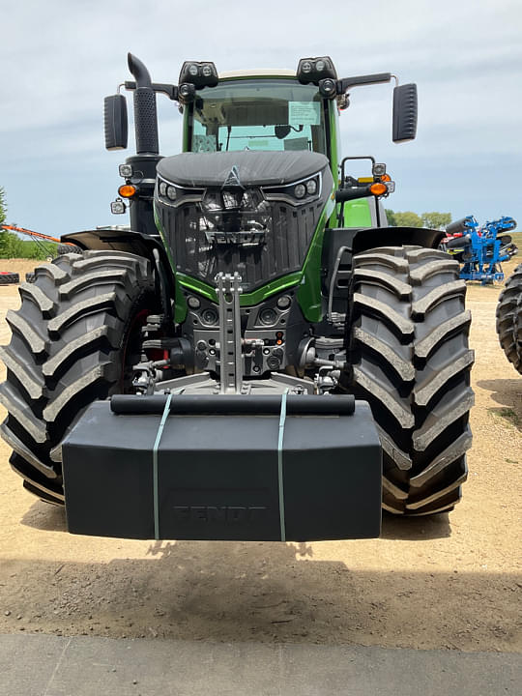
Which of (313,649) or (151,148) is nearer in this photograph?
(313,649)

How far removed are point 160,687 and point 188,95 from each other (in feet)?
13.5

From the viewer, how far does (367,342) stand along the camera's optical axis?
9.90 feet

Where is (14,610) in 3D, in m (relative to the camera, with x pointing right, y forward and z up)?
(-1.16, 3.01, -1.24)

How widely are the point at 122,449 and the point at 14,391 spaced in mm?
1195

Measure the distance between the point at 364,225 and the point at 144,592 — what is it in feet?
14.2

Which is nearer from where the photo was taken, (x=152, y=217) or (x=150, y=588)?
(x=150, y=588)

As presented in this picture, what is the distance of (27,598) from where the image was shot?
3.12 m

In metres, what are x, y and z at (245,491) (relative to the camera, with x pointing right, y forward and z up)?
(-0.06, 2.28, -0.51)

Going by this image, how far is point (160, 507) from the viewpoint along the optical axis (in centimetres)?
232

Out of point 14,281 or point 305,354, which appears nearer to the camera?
point 305,354

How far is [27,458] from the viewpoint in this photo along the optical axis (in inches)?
127

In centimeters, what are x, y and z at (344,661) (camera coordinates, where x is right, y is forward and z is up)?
(34, 260, -127)

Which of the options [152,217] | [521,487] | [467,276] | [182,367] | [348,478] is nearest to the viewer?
[348,478]

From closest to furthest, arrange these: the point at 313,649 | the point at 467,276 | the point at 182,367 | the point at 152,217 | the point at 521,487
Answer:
1. the point at 313,649
2. the point at 182,367
3. the point at 521,487
4. the point at 152,217
5. the point at 467,276

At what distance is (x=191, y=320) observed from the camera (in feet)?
12.6

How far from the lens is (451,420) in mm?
2949

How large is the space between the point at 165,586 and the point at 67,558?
2.18ft

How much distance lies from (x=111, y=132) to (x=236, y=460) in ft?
11.8

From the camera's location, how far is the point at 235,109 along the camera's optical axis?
500 centimetres

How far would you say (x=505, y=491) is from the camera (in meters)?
4.58

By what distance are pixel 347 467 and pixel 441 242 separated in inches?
103

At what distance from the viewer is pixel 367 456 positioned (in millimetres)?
2234
